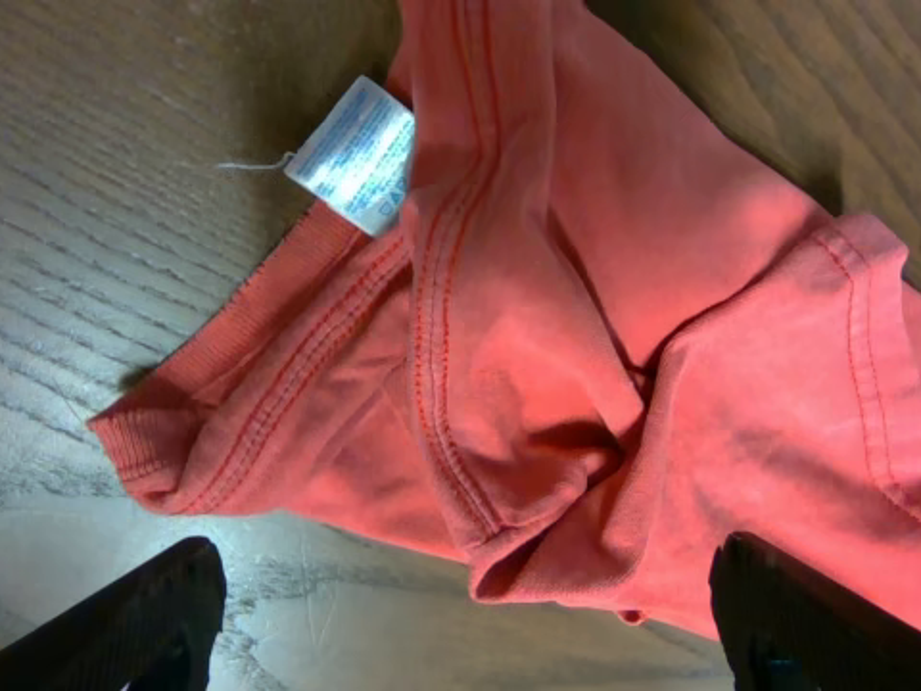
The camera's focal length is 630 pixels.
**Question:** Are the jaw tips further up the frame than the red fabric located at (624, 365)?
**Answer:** no

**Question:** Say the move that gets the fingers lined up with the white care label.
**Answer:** left 1.2 in, then up 1.8 in

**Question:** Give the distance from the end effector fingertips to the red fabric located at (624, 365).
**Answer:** 4.1 in

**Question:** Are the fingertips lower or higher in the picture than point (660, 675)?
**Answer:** higher

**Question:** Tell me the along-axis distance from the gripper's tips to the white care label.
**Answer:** 3.6 in

